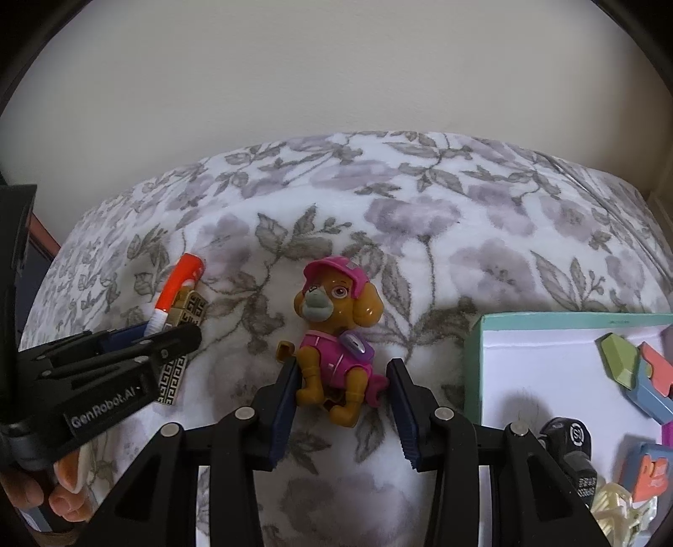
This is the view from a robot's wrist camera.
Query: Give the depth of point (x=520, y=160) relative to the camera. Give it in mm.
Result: Its depth is about 202 millimeters.
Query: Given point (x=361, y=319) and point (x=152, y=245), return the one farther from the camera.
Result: Point (x=152, y=245), I'd say.
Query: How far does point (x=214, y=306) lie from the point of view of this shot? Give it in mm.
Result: Roughly 168 millimeters.
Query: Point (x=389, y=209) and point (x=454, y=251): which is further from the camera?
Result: Point (x=389, y=209) is further away.
